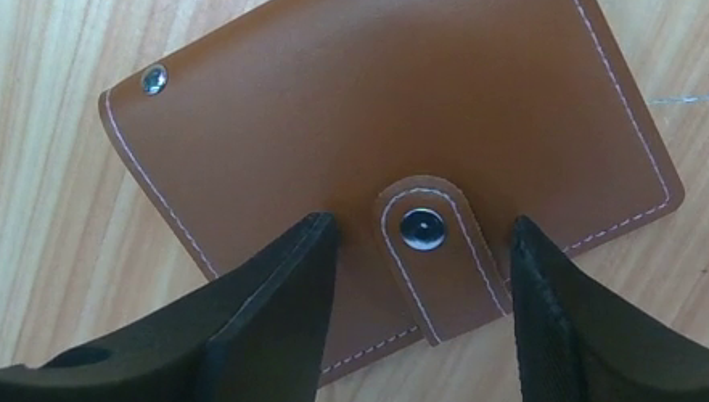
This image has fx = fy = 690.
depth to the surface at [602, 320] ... 0.086 m.
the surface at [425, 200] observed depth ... 0.141 m.
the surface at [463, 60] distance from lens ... 0.135 m.
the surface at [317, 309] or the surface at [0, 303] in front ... The surface at [317, 309].
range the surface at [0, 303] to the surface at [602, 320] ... 0.158 m.
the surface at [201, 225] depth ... 0.156 m.
